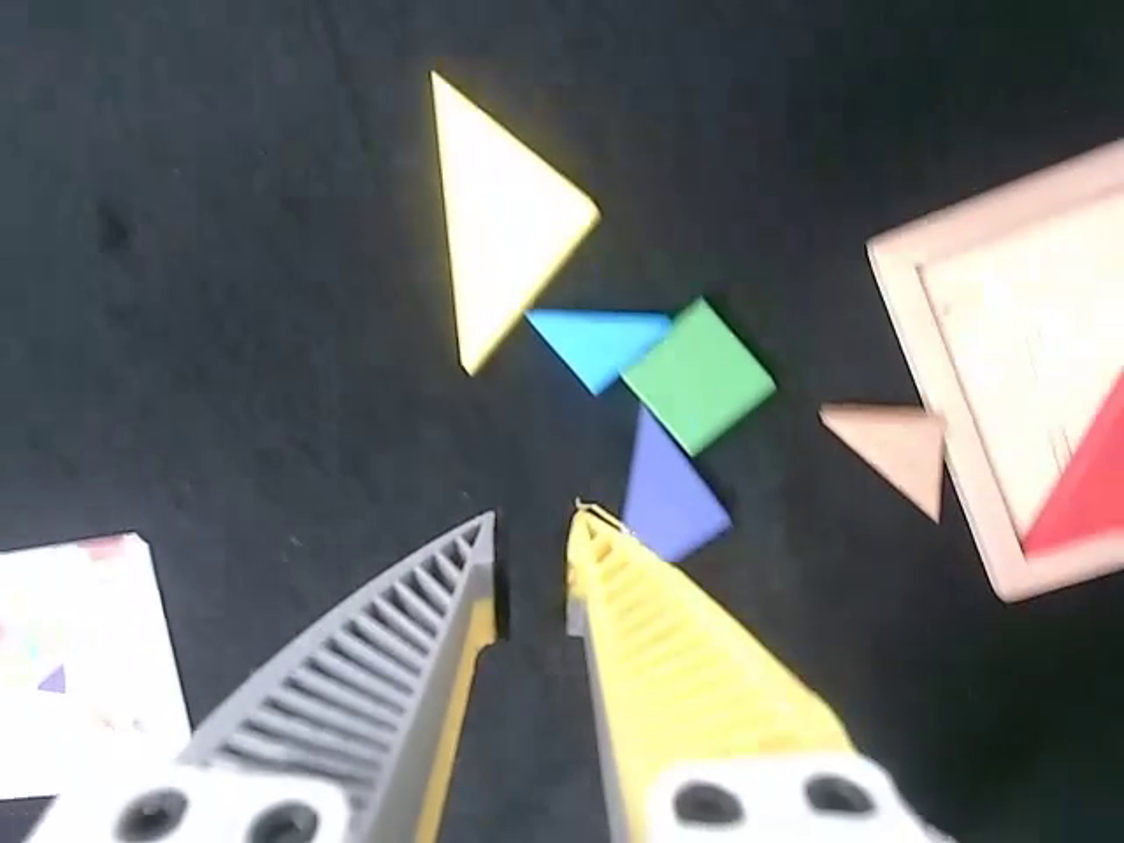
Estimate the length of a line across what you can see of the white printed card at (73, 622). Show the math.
Physical size: about 8.4 cm
Opposite edges: (61, 545), (93, 750)
Size in the image = sqrt((93 - 61)^2 + (750 - 545)^2) = 207 px
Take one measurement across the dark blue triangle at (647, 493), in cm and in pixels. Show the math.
Physical size: about 2.9 cm
Opposite edges: (622, 512), (691, 461)
Size in the image = sqrt((691 - 622)^2 + (512 - 461)^2) = 86 px
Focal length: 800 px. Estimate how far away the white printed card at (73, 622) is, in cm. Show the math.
Distance = focal length * physical size / size in the image = 800 * 8.4 / 207 = 32.5 cm
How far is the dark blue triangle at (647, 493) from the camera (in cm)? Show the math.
Distance = focal length * physical size / size in the image = 800 * 2.9 / 86 = 27.0 cm
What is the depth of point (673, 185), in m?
0.26
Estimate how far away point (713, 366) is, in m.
0.25
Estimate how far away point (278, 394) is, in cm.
28.6
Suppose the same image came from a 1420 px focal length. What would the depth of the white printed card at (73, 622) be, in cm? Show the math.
Distance = focal length * physical size / size in the image = 1420 * 8.4 / 207 = 57.6 cm
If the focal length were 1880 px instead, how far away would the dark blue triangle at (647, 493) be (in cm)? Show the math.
Distance = focal length * physical size / size in the image = 1880 * 2.9 / 86 = 63.4 cm
